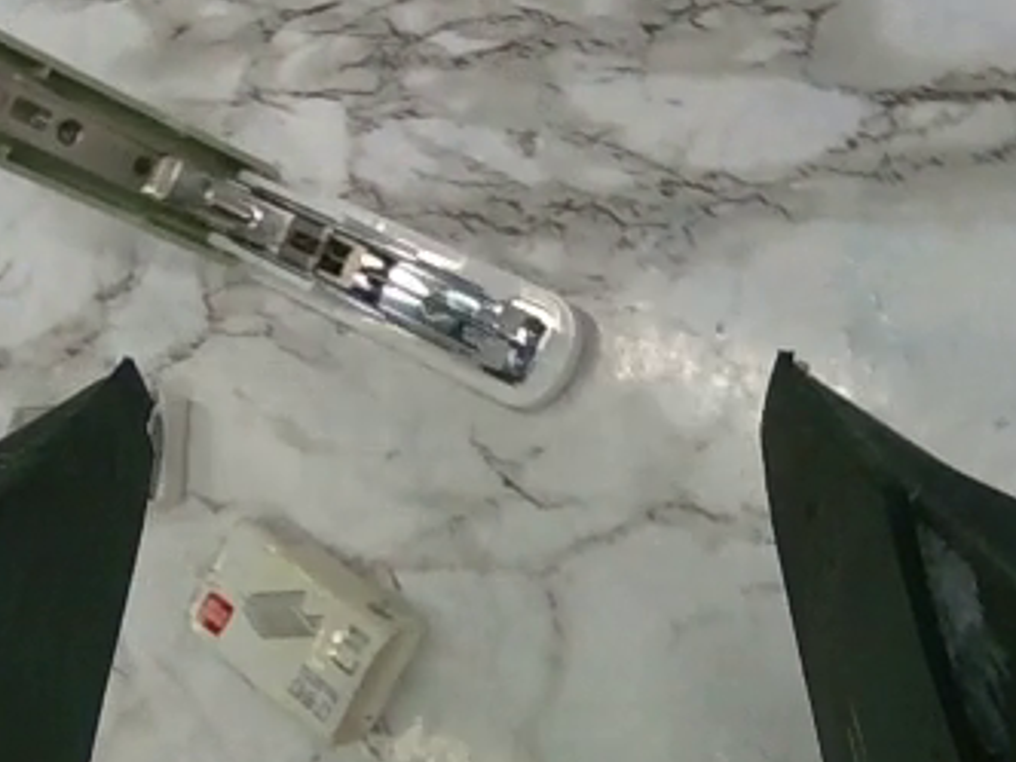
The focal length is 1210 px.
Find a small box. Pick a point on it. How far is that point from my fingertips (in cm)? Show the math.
Where the fingertips would meet: pixel (454, 404), depth ≈ 14.9 cm
Small box: pixel (322, 638), depth ≈ 28.4 cm
Ahead = object depth - fingertip depth = 28.4 - 14.9 = 13.5 cm
Right of the fingertips ≈ -3.7 cm
Down from the fingertips ≈ 7.4 cm
Distance = √(ahead² + right² + down²) = √(13.5² + (-3.7)² + 7.4²) = 15.8 cm
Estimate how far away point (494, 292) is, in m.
0.303
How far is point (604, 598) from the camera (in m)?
0.275
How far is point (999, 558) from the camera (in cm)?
8.7
